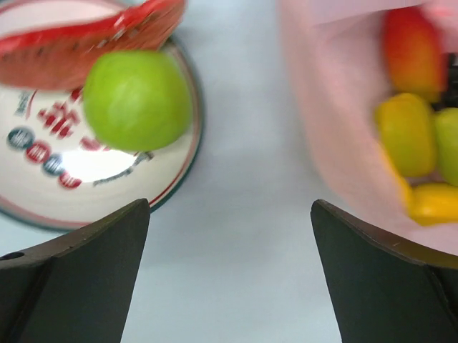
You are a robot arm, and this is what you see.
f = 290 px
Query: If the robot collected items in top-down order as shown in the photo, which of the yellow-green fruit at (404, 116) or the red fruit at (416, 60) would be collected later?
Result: The yellow-green fruit
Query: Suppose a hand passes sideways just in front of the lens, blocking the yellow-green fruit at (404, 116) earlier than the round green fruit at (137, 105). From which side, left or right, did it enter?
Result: Right
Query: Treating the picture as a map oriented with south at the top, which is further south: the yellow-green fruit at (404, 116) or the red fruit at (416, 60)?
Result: The red fruit
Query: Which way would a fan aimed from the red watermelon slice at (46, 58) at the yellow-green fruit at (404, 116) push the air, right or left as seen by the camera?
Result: Right
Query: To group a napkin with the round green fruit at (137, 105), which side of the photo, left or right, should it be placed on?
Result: Left
